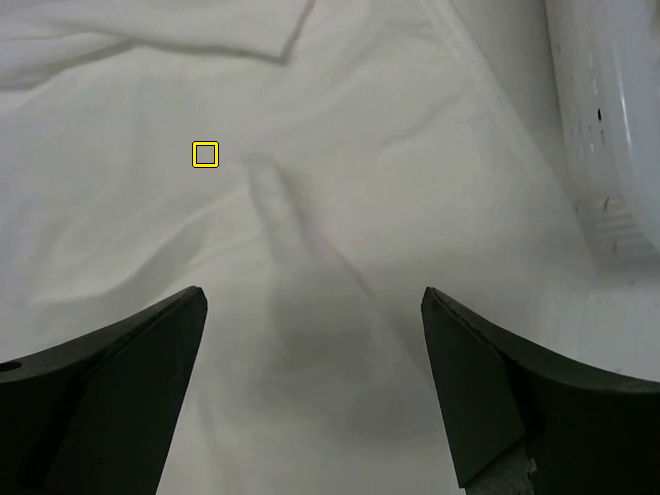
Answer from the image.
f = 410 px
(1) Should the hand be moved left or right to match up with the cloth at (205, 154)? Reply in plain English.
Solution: left
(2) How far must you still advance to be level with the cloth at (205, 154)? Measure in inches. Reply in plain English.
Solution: The cloth at (205, 154): 3.9 inches.
